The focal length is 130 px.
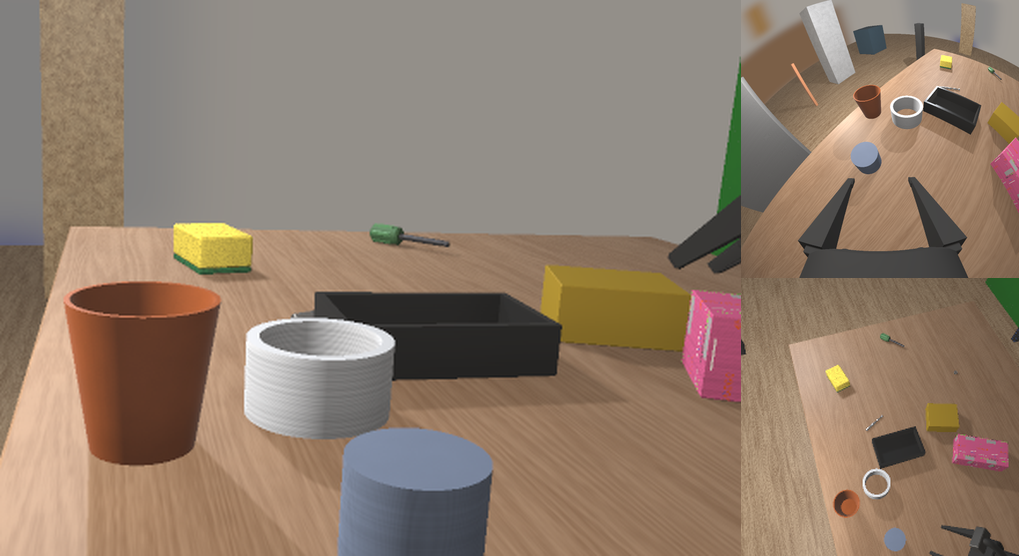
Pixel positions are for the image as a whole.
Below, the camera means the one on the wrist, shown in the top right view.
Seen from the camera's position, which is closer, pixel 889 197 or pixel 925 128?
pixel 889 197

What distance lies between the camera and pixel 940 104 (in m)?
0.387

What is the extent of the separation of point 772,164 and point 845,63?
2.029m

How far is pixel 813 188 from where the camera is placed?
12.00 inches

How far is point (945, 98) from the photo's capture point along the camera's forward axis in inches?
15.53

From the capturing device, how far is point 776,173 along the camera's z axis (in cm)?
82.0

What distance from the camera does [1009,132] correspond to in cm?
24.5

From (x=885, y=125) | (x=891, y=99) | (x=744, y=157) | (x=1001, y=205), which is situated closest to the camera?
(x=1001, y=205)

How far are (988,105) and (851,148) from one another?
0.508m

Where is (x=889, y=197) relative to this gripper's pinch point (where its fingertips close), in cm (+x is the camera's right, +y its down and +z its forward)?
(1.8, 7.8, 11.2)

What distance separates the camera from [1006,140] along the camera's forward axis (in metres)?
0.264

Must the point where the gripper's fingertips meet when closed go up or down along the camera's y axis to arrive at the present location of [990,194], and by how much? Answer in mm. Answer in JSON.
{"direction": "down", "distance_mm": 82}

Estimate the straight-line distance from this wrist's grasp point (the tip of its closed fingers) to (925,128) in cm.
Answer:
24.7

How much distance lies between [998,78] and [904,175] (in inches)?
29.26

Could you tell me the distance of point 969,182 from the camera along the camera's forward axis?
0.243 metres

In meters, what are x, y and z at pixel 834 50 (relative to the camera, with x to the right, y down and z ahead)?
(-0.752, -1.475, 1.707)

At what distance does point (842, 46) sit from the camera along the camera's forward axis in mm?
1779

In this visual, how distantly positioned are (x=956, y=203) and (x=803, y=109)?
7.813 feet

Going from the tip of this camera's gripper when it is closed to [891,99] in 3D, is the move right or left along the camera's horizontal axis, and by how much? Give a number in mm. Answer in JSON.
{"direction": "right", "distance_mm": 38}

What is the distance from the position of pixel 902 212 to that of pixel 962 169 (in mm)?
173

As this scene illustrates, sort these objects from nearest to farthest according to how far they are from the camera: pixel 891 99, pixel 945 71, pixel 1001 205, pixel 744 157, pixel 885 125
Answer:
pixel 1001 205 < pixel 885 125 < pixel 891 99 < pixel 945 71 < pixel 744 157

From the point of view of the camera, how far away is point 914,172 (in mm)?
288

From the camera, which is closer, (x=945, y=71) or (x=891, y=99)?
(x=891, y=99)

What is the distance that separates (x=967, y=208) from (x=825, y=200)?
339 mm

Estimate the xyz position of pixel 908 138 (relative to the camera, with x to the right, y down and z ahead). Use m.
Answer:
(0.076, -0.001, 0.342)

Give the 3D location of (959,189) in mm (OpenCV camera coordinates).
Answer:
(179, 115, 241)
